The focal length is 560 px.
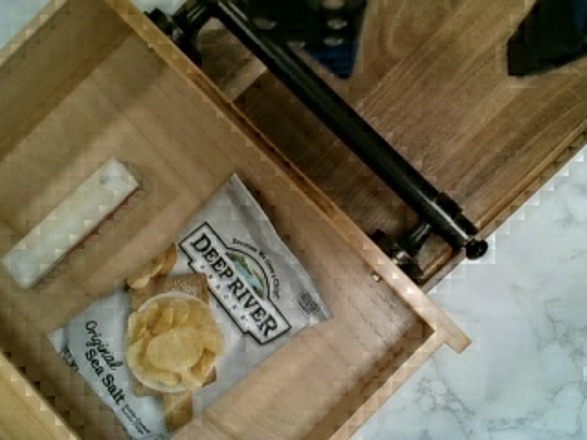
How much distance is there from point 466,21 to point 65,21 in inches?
12.00

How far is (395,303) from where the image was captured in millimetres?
430

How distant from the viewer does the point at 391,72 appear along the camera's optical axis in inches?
18.00

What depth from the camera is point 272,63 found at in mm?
398

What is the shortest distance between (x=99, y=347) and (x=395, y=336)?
21.6cm

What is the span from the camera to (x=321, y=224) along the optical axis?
44.2cm

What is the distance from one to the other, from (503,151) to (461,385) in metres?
0.190

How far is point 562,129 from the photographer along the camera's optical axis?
0.436m

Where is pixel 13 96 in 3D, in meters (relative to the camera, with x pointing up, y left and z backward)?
(0.092, 0.206, -0.429)

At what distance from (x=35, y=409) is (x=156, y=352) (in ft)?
0.262

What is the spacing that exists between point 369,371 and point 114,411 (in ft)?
0.603

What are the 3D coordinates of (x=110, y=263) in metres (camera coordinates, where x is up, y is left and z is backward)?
(-0.034, 0.143, -0.455)

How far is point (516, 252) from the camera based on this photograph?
45.0 centimetres

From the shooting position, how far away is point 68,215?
1.410ft

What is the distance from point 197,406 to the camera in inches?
15.87

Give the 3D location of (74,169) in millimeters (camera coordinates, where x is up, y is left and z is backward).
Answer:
(41, 176, -465)

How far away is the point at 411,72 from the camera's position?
455 mm

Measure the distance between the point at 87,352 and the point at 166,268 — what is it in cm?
8.2
